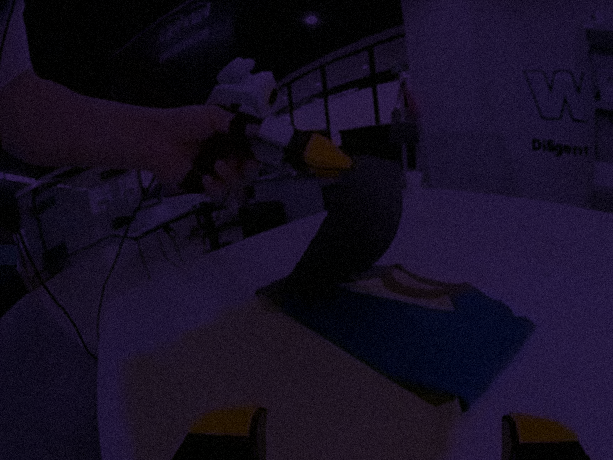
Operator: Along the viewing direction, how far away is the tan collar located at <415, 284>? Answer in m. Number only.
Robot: 0.395
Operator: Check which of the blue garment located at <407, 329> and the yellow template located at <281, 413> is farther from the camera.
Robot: blue garment
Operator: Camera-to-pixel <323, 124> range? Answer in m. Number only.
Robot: 4.685
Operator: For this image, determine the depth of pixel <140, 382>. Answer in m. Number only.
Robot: 0.306
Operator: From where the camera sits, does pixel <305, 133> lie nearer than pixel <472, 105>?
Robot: Yes
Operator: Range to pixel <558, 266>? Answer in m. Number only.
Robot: 0.355
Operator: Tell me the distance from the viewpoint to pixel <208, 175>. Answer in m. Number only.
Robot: 0.309
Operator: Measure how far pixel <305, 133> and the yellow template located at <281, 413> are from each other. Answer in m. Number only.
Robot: 0.258
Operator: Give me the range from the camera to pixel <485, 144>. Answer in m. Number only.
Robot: 1.180
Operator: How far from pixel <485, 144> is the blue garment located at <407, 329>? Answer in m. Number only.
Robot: 1.238
